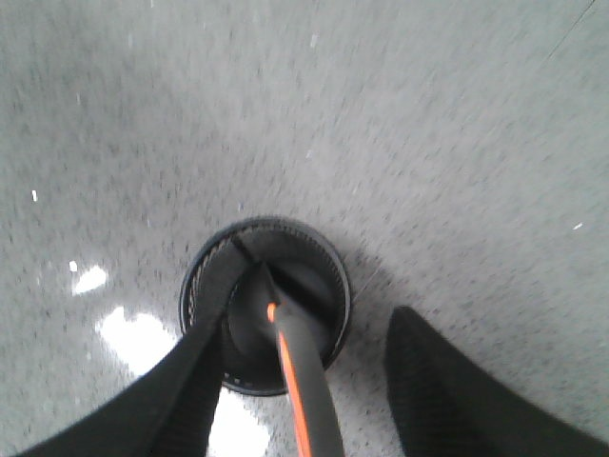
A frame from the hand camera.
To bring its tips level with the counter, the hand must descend 21.4 centimetres.
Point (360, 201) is 0.0 centimetres above the counter.
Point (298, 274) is 1.7 centimetres above the counter.
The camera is 33.5 centimetres above the counter.
